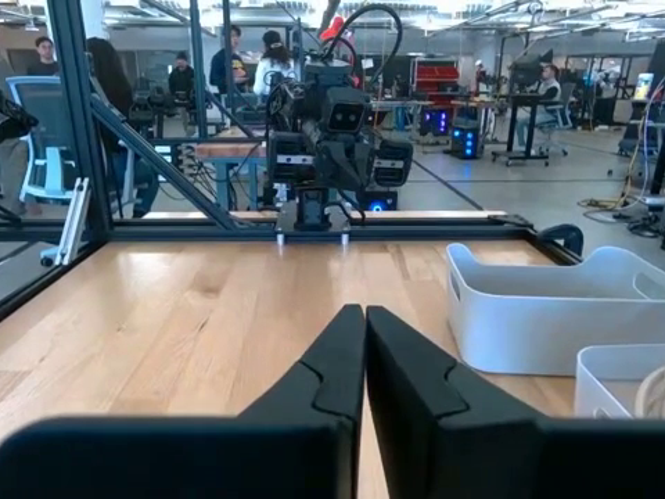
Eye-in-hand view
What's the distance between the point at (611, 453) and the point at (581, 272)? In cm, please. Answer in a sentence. The distance separating the point at (611, 453) and the point at (581, 272) is roughly 53.4 centimeters.
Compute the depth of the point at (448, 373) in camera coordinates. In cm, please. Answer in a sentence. Along the camera's viewing axis, the point at (448, 373) is 7.2 centimeters out.
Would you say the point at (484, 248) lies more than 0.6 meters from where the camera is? yes
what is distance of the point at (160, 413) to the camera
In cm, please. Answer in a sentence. Relative to the camera, the point at (160, 413) sits at a depth of 35.6 centimeters.
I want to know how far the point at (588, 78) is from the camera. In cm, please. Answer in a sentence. The point at (588, 78) appears at a camera distance of 465.0 centimeters.
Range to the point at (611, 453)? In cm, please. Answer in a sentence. The z-distance from the camera to the point at (611, 453) is 3.5 centimeters.
